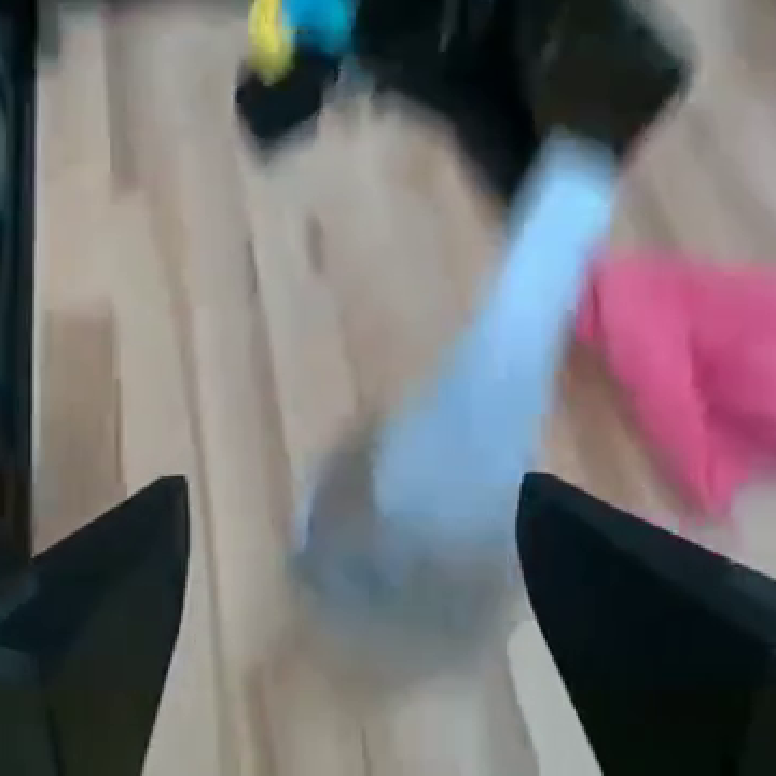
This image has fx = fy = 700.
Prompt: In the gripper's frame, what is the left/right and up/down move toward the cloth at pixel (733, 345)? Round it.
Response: 22 cm to the right / 5 cm down.

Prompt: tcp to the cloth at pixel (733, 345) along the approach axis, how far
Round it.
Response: Roughly 26 cm.

